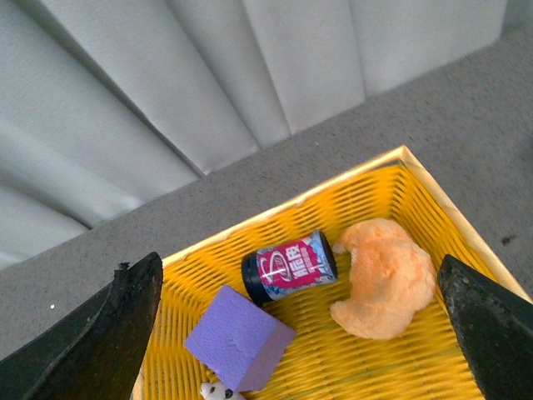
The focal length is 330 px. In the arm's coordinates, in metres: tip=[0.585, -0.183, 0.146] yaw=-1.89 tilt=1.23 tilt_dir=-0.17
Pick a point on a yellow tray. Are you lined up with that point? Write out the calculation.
Yellow tray: at (375, 196)
Going straight down, the gripper lands at: (379, 390)
Gap right in the picture ≈ 0.031 m
Gap up in the picture ≈ 0.149 m
Picture right, in the arm's axes = (cos(yaw), sin(yaw)) = (cos(-1.89), sin(-1.89)) = (-0.314, -0.949)
Picture up, in the arm's axes = (-sin(yaw), cos(yaw)) = (0.949, -0.314)
Move = gap right * picture right + gap up * picture up = 0.031 * (-0.314, -0.949) + 0.149 * (0.949, -0.314) = (0.132, -0.076) m
Target = tip + move = (0.585, -0.183) + (0.132, -0.076) = (0.717, -0.259) m
Length of the move = sqrt(0.132^2 + (-0.076)^2) = 0.152 m
Lined up (within 0.02 m)? 0.152 >= 0.02, so no
